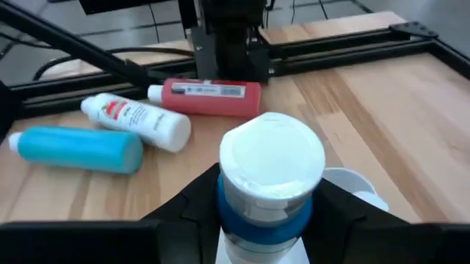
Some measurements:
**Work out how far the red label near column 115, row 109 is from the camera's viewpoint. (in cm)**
30.8 centimeters

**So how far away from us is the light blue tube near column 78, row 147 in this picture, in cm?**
27.8 centimeters

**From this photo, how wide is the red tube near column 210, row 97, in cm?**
4.7 centimeters

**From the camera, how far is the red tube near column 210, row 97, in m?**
0.325 meters

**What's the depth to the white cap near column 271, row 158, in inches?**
2.7 inches

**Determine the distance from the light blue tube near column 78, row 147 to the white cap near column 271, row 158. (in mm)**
287 millimeters

